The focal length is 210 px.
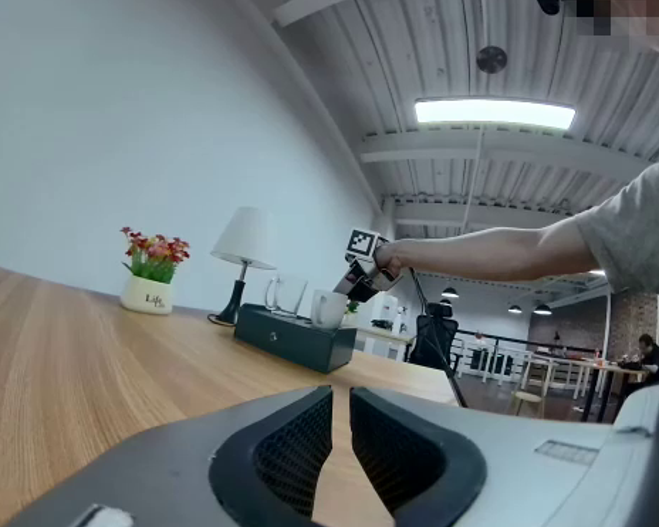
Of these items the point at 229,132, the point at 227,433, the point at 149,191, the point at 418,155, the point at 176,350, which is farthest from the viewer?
the point at 418,155

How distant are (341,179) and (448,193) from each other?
6.321ft

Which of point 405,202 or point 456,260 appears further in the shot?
point 405,202

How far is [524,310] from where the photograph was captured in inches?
138.82

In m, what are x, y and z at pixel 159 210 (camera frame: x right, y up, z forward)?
(-0.837, 0.268, 0.890)

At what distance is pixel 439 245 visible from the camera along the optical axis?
40.9 centimetres

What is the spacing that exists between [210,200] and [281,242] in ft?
2.18

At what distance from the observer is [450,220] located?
3269 mm

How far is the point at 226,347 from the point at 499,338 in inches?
199.29

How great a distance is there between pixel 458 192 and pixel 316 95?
2.56m

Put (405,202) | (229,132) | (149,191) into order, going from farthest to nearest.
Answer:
(405,202)
(229,132)
(149,191)

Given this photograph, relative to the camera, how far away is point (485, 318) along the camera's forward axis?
383.7 cm

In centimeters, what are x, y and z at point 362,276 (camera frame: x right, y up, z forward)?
(7.5, -2.9, 47.8)

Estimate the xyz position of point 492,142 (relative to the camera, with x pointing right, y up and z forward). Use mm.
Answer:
(1709, 1301, 1790)

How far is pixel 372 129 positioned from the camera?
239.9cm

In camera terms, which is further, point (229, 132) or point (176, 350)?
point (229, 132)

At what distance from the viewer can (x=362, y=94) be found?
76.28 inches

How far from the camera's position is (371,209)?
331.7 cm

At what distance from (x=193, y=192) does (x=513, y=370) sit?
550.2 cm

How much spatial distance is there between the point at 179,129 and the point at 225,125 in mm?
298

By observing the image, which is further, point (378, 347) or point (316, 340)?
point (378, 347)

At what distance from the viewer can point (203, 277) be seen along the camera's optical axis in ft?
3.74

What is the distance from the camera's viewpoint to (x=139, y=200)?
31.46 inches
